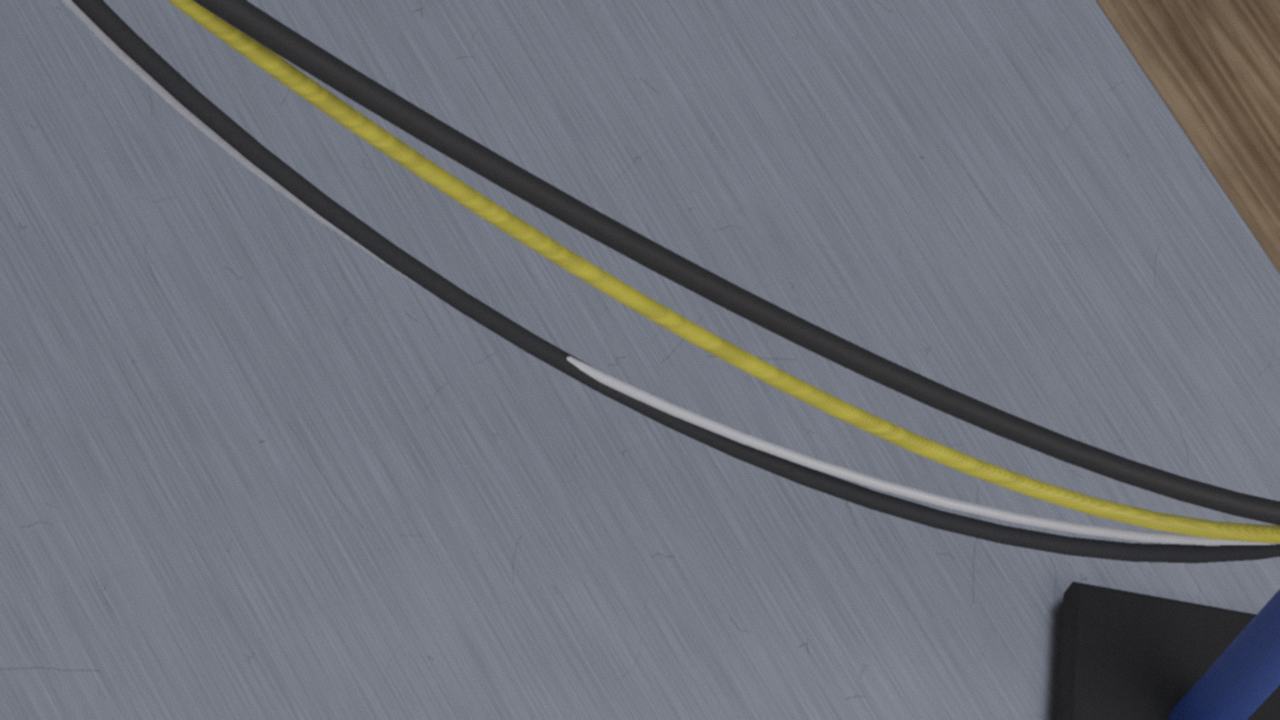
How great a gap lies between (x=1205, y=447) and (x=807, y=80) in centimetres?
20.3

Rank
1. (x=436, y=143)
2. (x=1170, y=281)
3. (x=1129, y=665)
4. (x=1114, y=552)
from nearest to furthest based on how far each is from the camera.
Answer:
(x=436, y=143), (x=1114, y=552), (x=1129, y=665), (x=1170, y=281)

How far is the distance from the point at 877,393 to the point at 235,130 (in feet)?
1.340

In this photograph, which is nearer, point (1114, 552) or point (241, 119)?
point (1114, 552)

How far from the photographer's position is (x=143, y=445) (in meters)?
1.366

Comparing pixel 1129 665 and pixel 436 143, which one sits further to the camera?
pixel 1129 665

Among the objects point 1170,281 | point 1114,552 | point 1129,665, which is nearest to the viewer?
point 1114,552

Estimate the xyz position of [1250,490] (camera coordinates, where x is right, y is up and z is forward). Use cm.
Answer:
(22.4, -4.8, 145.1)

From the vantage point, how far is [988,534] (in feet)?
4.137

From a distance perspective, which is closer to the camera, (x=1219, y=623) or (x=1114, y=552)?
(x=1114, y=552)

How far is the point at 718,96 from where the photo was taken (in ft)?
4.853

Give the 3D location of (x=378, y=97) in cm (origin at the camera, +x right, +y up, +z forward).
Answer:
(-7.0, 7.0, 106.3)

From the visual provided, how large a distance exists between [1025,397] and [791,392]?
27.8 cm

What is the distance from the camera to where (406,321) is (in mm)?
1409

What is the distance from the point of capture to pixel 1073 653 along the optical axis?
1.390 meters

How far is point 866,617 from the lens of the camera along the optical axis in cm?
139.5

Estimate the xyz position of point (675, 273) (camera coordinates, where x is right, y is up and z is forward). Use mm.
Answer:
(10, 25, 1129)

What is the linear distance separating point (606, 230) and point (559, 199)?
0.019m

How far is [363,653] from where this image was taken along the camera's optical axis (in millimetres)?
1349

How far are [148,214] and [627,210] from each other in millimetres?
175

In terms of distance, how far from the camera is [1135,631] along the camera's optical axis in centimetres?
139.8

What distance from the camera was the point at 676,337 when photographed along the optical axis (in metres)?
1.429

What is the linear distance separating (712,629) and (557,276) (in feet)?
0.474
